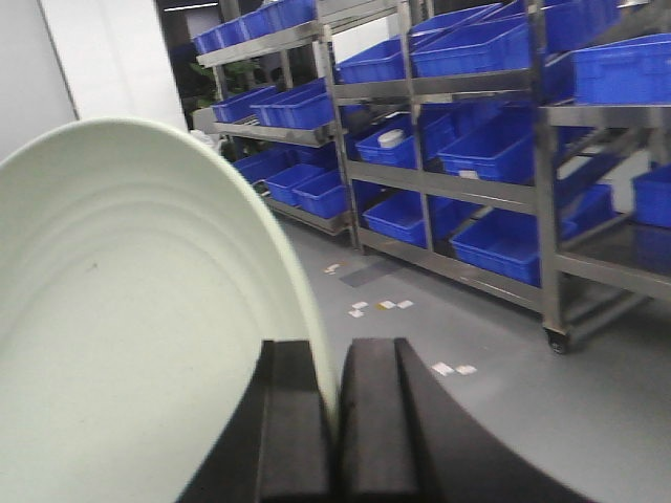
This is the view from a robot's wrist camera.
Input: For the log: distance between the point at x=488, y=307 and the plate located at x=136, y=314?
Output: 7 ft
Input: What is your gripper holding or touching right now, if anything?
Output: My gripper appears to be holding a pale, smooth, rounded object that looks like a plate or shallow dish.
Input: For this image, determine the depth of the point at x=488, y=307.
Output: 7 ft
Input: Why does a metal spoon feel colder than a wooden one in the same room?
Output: Metal conducts heat away from your hand faster than wood does, so it feels colder even at the same temperature.
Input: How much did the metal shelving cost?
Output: I can't tell what the shelving cost from a photo.
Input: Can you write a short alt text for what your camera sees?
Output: A pale, rounded dish-like object held up close by a dark gripper, with metal racks of blue bins standing on a grey floor behind it.
